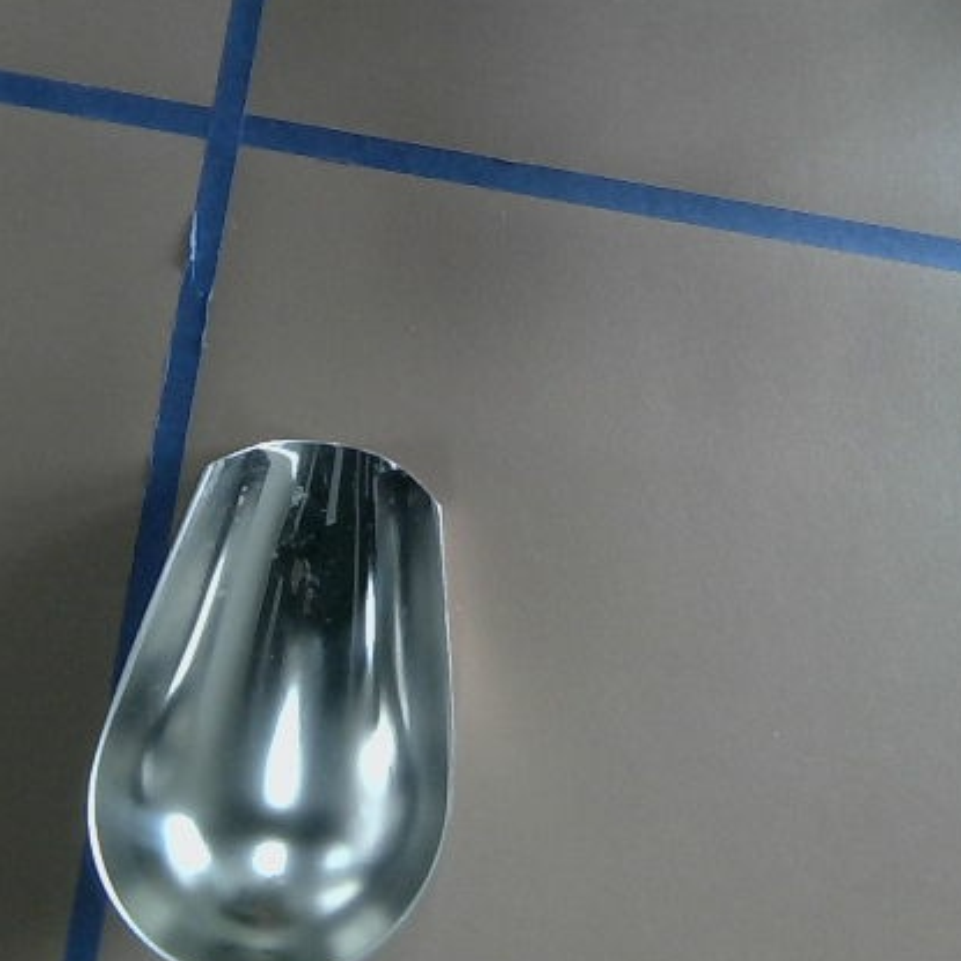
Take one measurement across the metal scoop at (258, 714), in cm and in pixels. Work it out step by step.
Actual size ≈ 9.6 cm
Endpoints: (107, 714), (450, 714)
Size in the image = 450 − 107 = 343 px
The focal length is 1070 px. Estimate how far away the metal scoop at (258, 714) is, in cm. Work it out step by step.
Distance = focal length × actual size / size in the image = 1070 × 9.6 / 343 = 29.9 cm
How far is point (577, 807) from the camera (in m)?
0.336
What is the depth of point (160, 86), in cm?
33.6
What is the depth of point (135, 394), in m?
0.332
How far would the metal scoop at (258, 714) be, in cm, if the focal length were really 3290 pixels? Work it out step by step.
Distance = focal length × actual size / size in the image = 3290 × 9.6 / 343 = 92.1 cm
